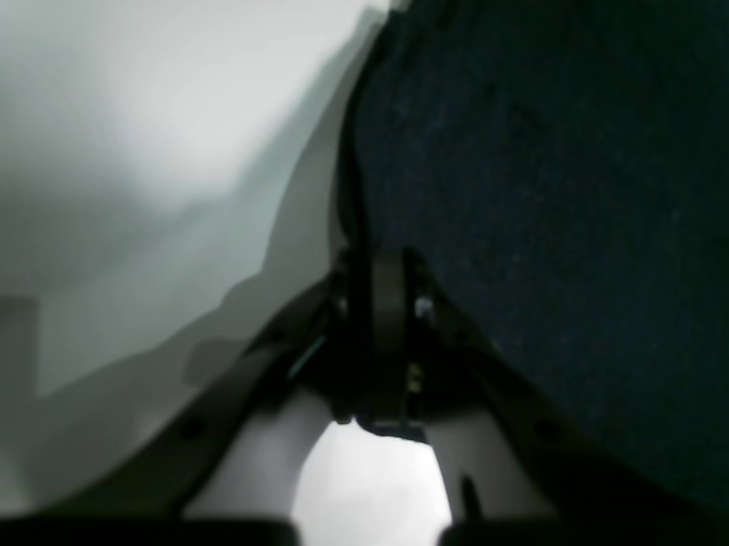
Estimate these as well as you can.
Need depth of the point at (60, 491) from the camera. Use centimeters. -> approximately 11.1cm
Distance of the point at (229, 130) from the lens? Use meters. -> approximately 0.123m
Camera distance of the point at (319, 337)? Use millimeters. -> approximately 87mm
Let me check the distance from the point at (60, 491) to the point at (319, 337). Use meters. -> approximately 0.089m
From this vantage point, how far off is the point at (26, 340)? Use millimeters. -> approximately 109mm
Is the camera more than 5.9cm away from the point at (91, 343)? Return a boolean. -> true
